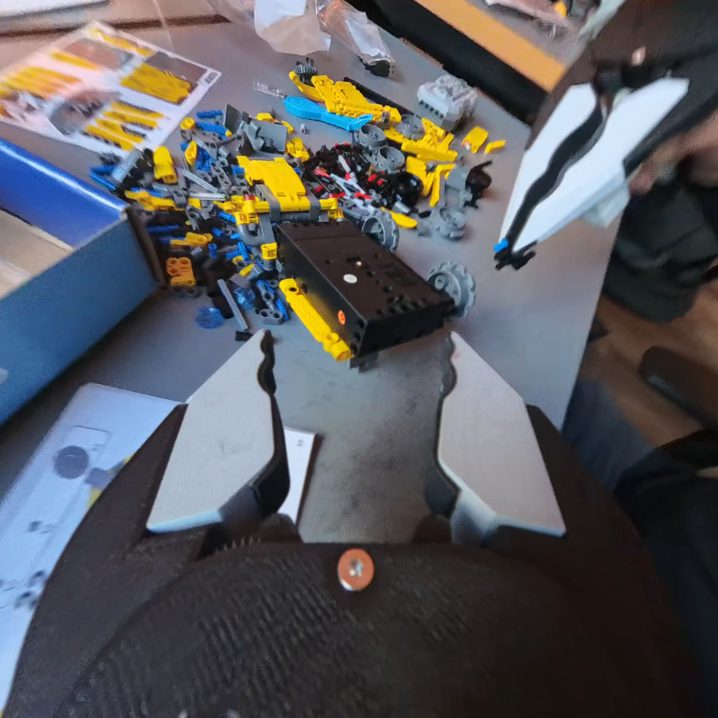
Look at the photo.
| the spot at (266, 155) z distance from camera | 0.28 m |
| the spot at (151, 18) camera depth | 0.35 m |
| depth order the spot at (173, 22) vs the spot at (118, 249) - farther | The spot at (173, 22) |
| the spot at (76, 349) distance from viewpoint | 0.15 m |
